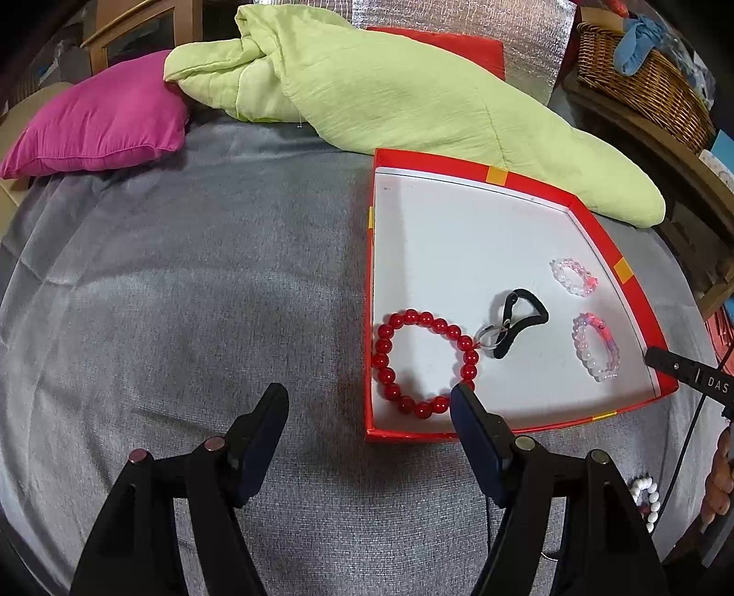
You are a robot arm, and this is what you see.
What's the z-distance of the red tray located at x=459, y=163 from the camera, in centimeters?
Maybe 26.0 cm.
Give me the range from the camera to the green quilt located at x=390, y=92. Use centimeters.
It's 24.7 cm away.
Can you tell me which is farther away, the spot at x=538, y=309 or the spot at x=567, y=215?
The spot at x=567, y=215 is deeper.
Less than 4 cm from the camera: is that where the spot at x=254, y=440 is? Answer yes or no.
no
Please estimate how far the green quilt located at x=390, y=92 lies from the red tray located at x=459, y=163. Use centimeters.
About 11.7 cm, straight-line.
The spot at x=567, y=215 and the spot at x=405, y=178: distance, in centimeters?
Just about 21.7 cm.
Give me the range from the camera to the spot at x=542, y=158. Use centimeters.
It's roughly 28.6 cm from the lens.
